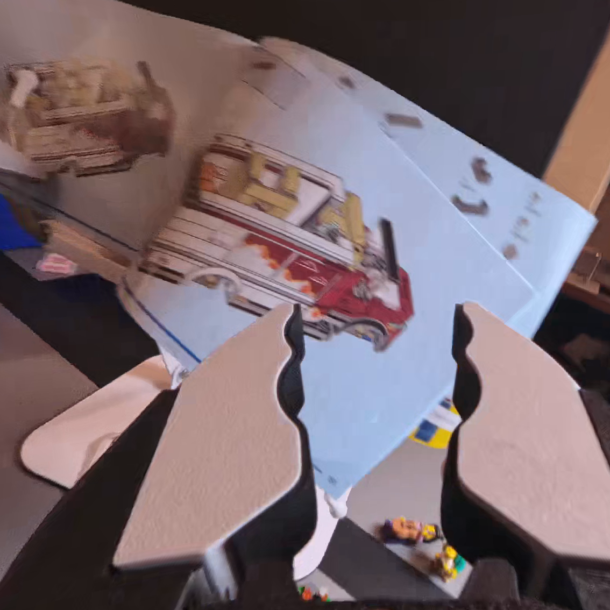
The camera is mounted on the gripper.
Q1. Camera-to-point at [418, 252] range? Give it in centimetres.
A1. approx. 19.0cm

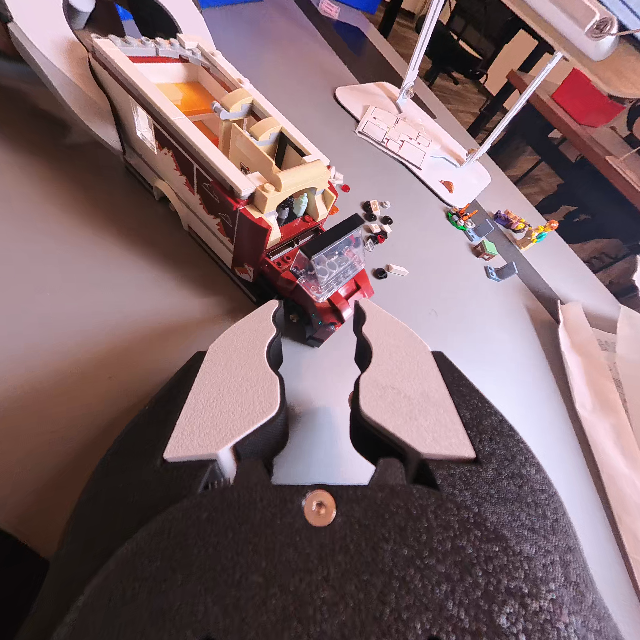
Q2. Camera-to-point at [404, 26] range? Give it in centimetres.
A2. approx. 353.7cm

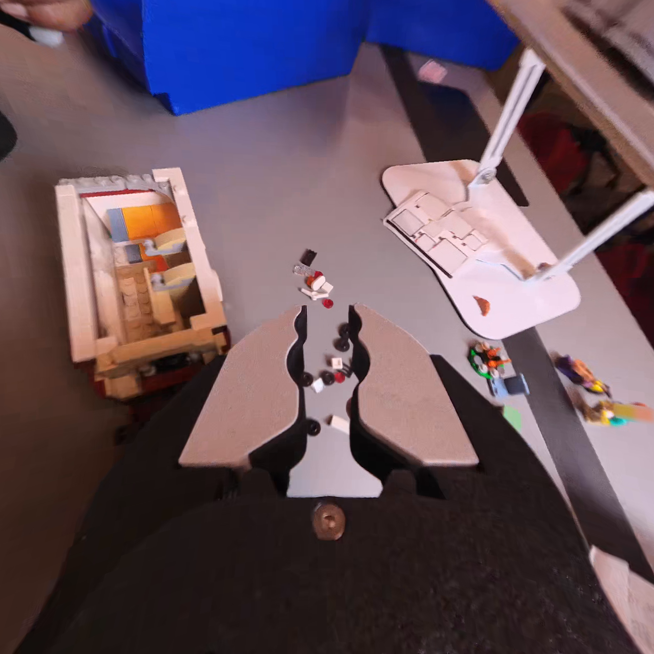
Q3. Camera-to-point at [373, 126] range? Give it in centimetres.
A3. approx. 35.9cm

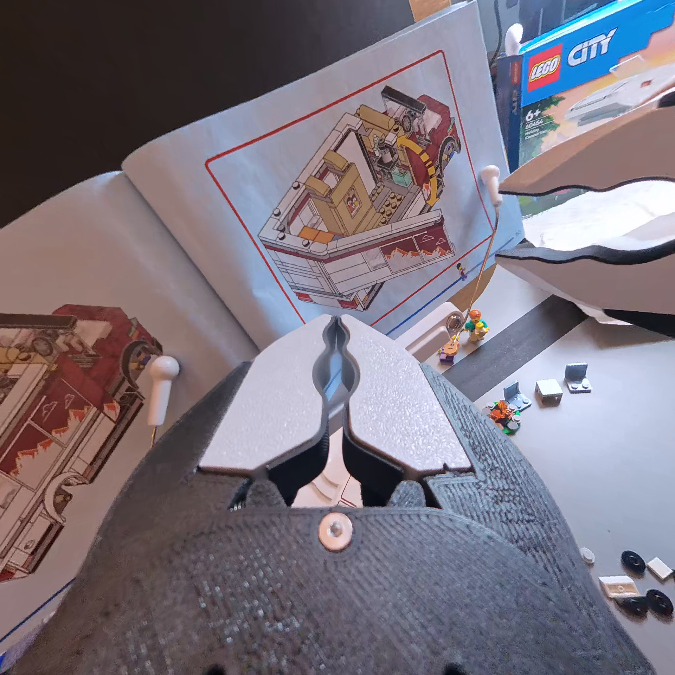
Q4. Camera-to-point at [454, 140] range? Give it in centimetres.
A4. approx. 15.2cm

